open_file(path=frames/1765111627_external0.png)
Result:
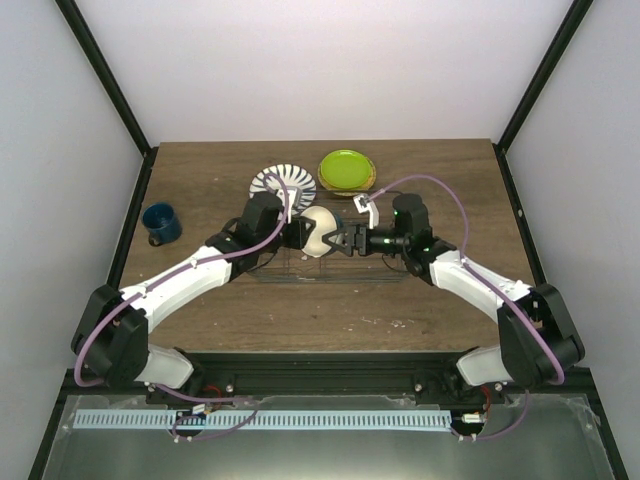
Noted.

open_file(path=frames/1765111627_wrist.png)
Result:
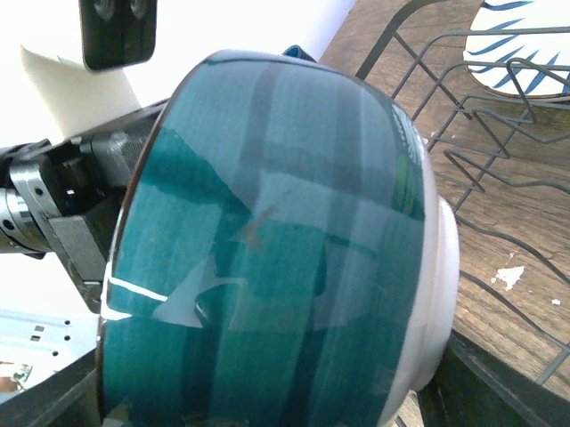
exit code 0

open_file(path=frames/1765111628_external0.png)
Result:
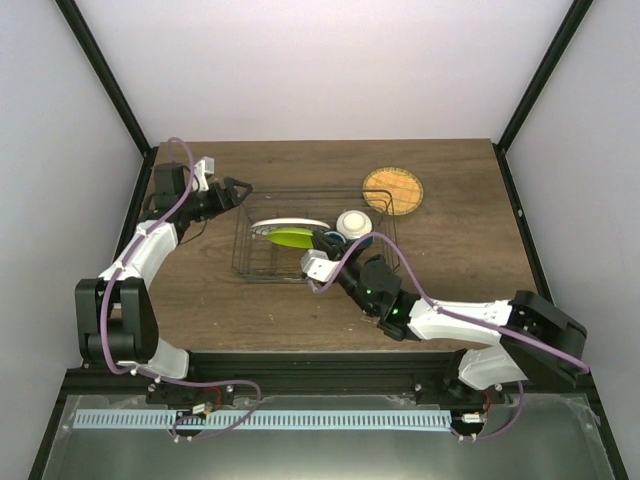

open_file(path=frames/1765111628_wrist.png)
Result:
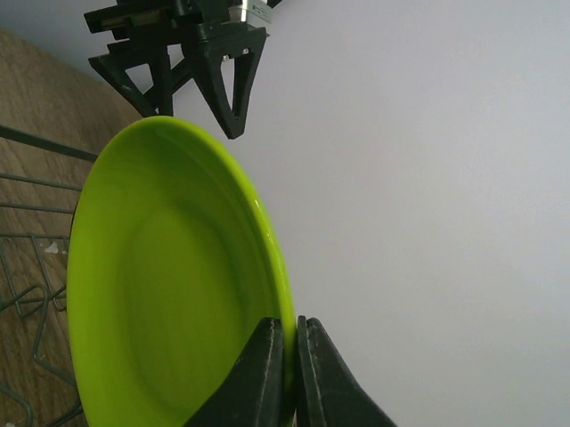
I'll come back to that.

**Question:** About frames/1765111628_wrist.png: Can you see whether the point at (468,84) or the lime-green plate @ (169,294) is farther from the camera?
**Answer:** The point at (468,84) is the farther one.

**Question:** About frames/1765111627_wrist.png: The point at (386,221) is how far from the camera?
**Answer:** About 6.1cm from the camera.

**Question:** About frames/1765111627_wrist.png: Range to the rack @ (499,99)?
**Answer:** About 29.1cm from the camera.

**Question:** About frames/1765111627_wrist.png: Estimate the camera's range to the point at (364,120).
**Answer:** It's roughly 6.8cm from the lens.

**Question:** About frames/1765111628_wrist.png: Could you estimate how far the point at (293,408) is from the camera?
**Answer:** That's 7.8cm.

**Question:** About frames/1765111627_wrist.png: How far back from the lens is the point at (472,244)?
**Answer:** I'd estimate 27.0cm.

